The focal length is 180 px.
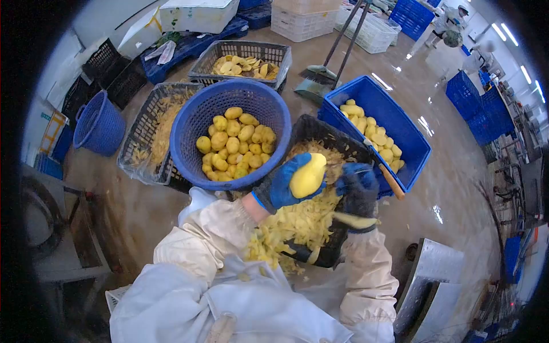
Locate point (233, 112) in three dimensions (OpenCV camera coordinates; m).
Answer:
(-0.252, -0.325, 0.734)

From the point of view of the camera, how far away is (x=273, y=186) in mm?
344

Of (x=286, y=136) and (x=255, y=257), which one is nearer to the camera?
(x=255, y=257)

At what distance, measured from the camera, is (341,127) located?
77.6cm

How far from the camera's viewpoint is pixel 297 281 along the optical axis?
0.82m

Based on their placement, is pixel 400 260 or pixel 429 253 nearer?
pixel 429 253

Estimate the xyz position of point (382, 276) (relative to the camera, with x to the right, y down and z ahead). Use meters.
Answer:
(0.209, 0.205, 0.307)

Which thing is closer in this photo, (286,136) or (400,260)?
(286,136)

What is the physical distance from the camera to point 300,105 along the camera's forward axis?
1037 mm

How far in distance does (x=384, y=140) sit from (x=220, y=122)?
0.94 meters

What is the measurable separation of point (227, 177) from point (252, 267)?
40.4 centimetres

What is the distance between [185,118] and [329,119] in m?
0.66

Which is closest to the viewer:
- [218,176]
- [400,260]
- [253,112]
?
[218,176]

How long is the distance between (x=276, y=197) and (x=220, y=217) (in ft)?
0.38

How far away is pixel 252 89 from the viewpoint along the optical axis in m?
0.64

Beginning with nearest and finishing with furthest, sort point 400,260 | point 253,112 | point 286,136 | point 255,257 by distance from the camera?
1. point 255,257
2. point 286,136
3. point 253,112
4. point 400,260

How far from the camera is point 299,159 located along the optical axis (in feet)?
1.17

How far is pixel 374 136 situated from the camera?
96.5cm

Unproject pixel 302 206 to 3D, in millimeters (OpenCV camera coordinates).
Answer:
(61, 97, 716)

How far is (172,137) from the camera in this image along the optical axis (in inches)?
20.65

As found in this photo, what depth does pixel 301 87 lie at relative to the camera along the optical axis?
1.05m

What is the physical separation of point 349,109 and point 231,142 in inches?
29.17

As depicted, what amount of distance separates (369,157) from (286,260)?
623 mm
